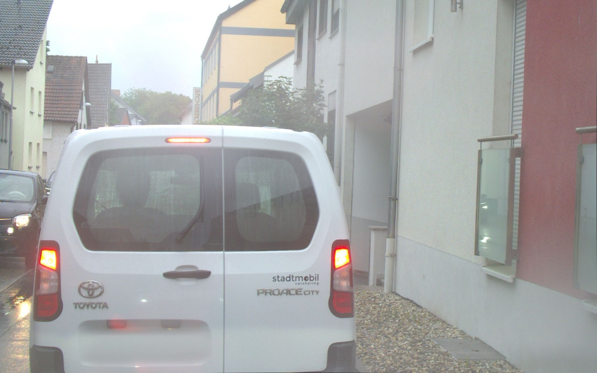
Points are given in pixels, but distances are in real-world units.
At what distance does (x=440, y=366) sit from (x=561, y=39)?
2.81 m

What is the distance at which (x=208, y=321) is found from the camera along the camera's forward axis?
17.9 feet

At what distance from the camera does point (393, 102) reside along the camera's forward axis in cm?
1539

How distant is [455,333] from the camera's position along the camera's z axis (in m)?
10.3

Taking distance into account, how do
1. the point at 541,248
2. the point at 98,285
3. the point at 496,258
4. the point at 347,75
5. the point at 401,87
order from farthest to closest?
the point at 347,75 > the point at 401,87 > the point at 496,258 > the point at 541,248 > the point at 98,285

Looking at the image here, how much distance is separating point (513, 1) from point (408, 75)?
450 centimetres

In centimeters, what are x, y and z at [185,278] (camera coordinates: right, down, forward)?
(-57, 49, 544)

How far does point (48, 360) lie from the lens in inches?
212

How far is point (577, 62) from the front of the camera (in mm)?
7449

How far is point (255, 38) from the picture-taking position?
5424cm

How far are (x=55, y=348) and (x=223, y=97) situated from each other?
55.4m

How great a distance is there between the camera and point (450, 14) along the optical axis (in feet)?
38.4

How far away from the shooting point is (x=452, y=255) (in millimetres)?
11159

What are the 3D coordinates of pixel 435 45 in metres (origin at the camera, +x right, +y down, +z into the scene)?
(1.72, -1.69, 13.18)

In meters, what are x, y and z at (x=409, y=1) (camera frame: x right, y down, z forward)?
(1.47, -2.34, 13.82)

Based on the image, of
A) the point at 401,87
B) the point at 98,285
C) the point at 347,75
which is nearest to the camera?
the point at 98,285

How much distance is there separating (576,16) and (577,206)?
52.6 inches

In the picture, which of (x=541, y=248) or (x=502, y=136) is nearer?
(x=541, y=248)

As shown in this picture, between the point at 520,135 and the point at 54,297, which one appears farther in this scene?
the point at 520,135

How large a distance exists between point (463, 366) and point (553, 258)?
138cm

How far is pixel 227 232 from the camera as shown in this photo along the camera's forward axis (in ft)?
18.2

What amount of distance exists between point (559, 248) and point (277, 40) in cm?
4731
